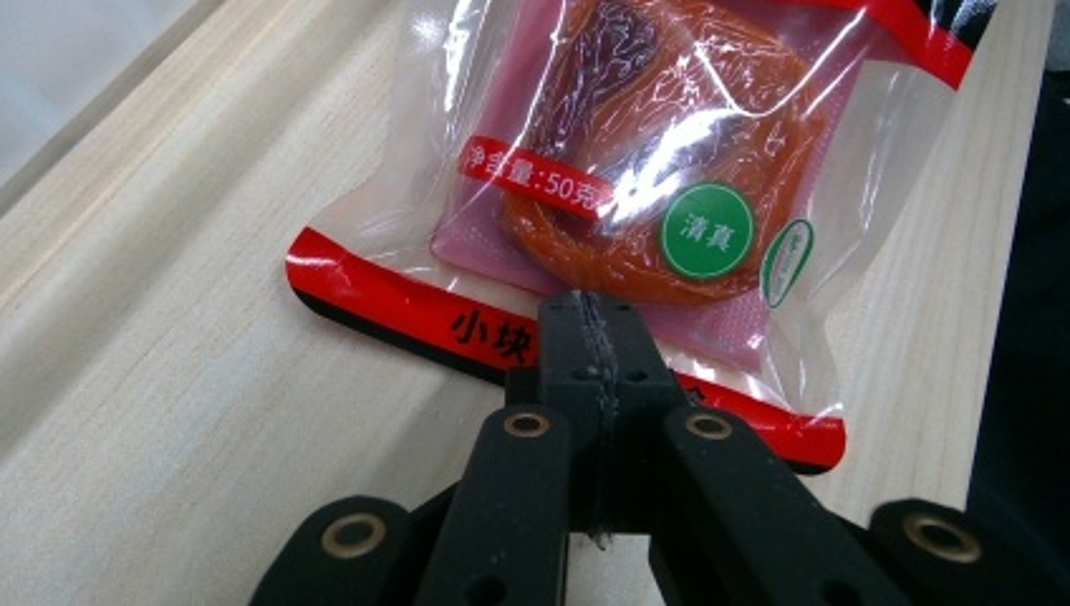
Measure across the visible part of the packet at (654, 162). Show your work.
True size ≈ 12.8 cm
Opposite edges: (397, 75), (882, 239)
Apparent size = √((882 − 397)² + (239 − 75)²) = 512 px
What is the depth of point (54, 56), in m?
0.095
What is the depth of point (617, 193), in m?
0.091
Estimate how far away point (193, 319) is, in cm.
10.6
